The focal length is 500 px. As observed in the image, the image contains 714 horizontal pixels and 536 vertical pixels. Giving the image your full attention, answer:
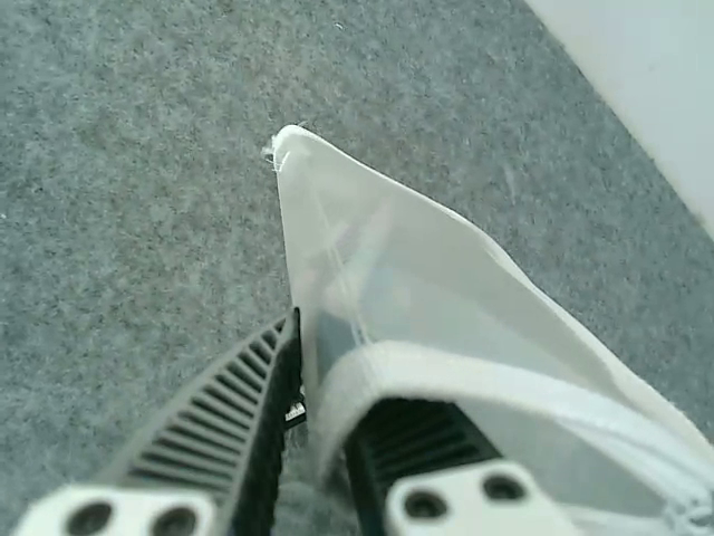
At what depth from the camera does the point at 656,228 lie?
0.388 m

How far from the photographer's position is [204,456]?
0.278 ft

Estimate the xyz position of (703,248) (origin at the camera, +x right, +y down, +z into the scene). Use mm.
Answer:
(279, -19, 407)

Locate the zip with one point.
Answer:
[625,419]

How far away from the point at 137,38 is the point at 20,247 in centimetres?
12.0

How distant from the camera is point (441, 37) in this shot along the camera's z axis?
338 mm

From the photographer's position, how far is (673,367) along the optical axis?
0.375m

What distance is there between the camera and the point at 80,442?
0.225 meters

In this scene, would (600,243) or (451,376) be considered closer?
(451,376)

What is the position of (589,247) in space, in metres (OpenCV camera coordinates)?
(0.164, -0.018, 0.356)

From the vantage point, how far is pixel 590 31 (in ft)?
1.188

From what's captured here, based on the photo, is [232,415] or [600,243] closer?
[232,415]

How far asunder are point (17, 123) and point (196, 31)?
10.2 cm

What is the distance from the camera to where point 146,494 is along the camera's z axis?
73 millimetres

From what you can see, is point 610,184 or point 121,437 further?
point 610,184

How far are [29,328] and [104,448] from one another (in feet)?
0.206

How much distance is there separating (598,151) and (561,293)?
0.117 metres

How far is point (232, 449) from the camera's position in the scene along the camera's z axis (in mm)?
87
